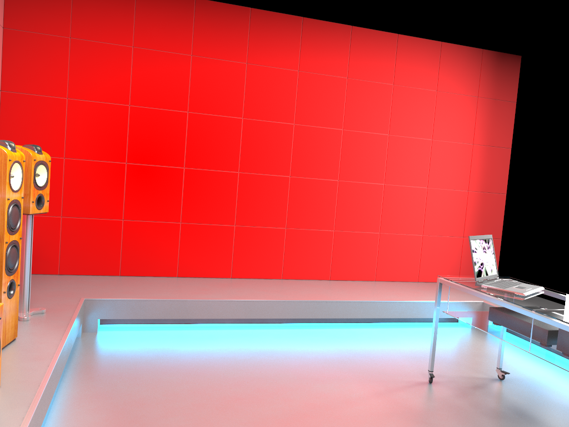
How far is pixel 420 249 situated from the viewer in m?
5.19

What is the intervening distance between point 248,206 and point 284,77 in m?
1.26

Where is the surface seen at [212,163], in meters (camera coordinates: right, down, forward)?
(-0.66, -0.46, 4.51)

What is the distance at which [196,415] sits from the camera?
2.48 meters

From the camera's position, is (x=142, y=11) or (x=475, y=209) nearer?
(x=142, y=11)

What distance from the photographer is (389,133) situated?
498 cm

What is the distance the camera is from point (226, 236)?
460 cm

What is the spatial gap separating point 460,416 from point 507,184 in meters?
3.40

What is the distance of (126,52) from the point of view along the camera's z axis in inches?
166

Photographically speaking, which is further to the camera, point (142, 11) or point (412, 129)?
point (412, 129)

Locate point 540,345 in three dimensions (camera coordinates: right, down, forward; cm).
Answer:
(130, 67, 250)

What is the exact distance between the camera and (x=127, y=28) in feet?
13.8

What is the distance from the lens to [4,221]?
94.6 inches

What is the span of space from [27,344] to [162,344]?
40.3 inches

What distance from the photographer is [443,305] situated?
4390mm

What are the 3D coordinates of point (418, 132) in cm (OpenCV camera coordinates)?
(138, -83, 506)

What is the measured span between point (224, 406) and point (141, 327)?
4.70 ft

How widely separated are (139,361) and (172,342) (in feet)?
1.35

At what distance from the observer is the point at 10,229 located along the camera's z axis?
8.09 feet

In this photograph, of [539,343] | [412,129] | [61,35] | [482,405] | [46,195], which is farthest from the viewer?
[412,129]

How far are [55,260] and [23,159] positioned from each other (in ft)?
6.20

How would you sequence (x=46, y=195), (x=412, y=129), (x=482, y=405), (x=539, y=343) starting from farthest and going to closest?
(x=412, y=129), (x=46, y=195), (x=482, y=405), (x=539, y=343)

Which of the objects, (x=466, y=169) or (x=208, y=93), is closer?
(x=208, y=93)
